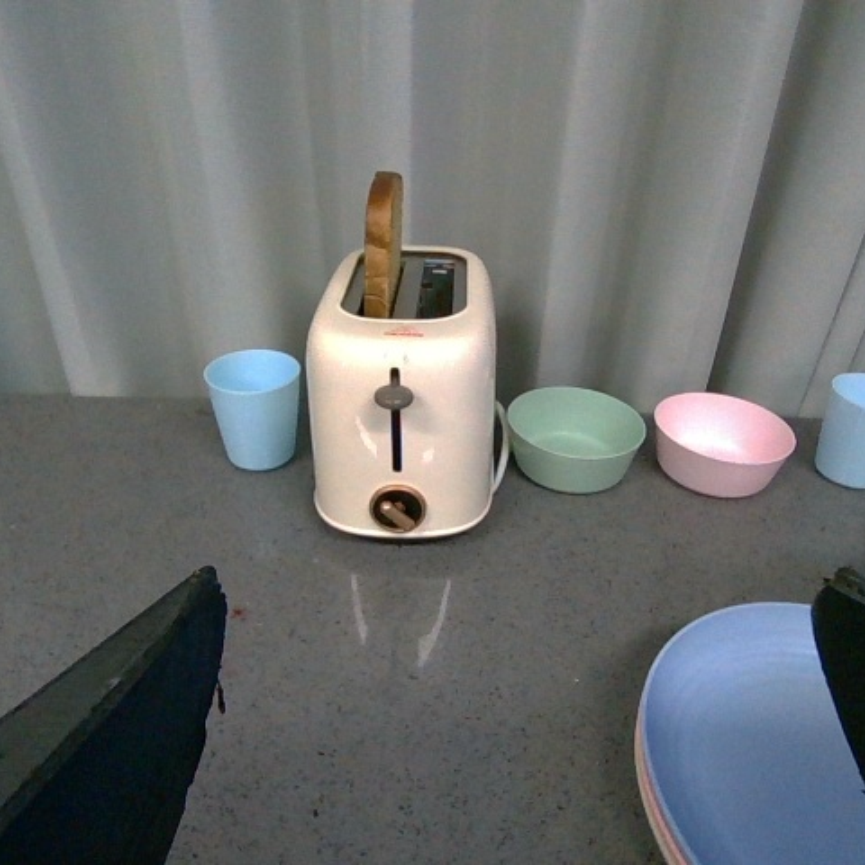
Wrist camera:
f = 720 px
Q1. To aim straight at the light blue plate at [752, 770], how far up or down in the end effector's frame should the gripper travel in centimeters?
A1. down: 27.4 cm

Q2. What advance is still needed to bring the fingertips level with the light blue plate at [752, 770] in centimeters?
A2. 16.6 cm

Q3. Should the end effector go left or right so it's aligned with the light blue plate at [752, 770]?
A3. right

